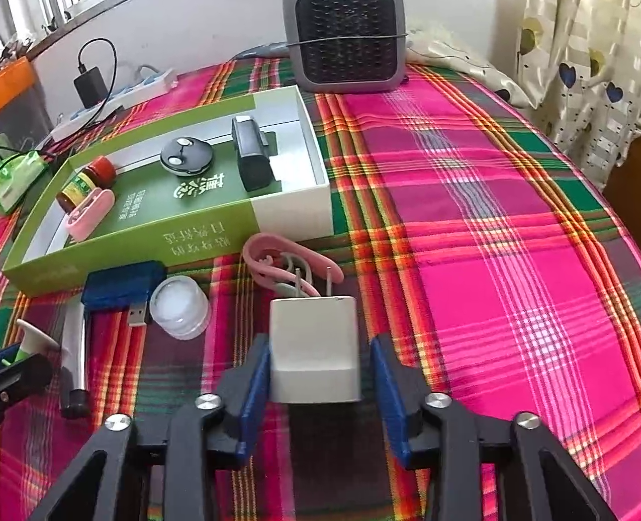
Operator: how far is the pink clip at pixel 270,258 from the grey fan heater at pixel 346,32 in real life
I need it in millimeters.
Robot: 234 millimeters
Operator: how far is the spot at 278,366 from the white plug charger at pixel 313,350 in real life
I need it in millimeters.
Robot: 14 millimeters
Operator: how far is the spot at 275,274 from the spot at 160,95 in real life
I need it in millimeters.
Robot: 425 millimeters
Operator: how far is the spot at 245,446 from the spot at 82,346 in real life
I need it in millimeters.
Robot: 125 millimeters
Operator: how far is the spot at 419,303 from the spot at 504,120 in real life
I need it in millimeters.
Robot: 237 millimeters
Operator: Give the depth of the pink clip at pixel 270,258 relative to the camera. I need it in millimeters.
Robot: 141 millimeters
Operator: From the camera, how far is the grey fan heater at pixel 346,32? I need it in millimeters.
Robot: 231 millimeters
